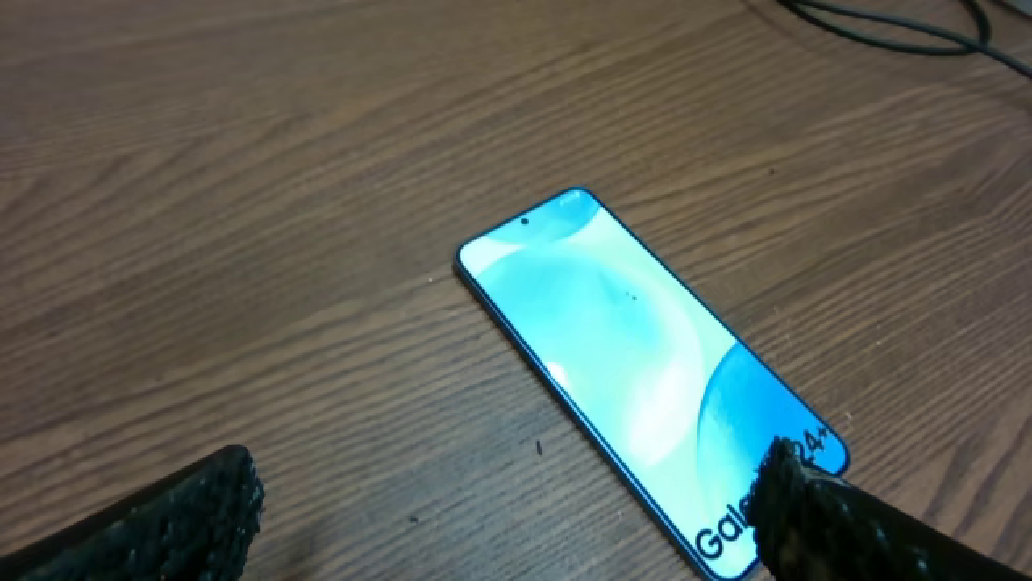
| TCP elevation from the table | 87 millimetres. |
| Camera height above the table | 185 millimetres. |
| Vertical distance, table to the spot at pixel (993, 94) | 0 millimetres. |
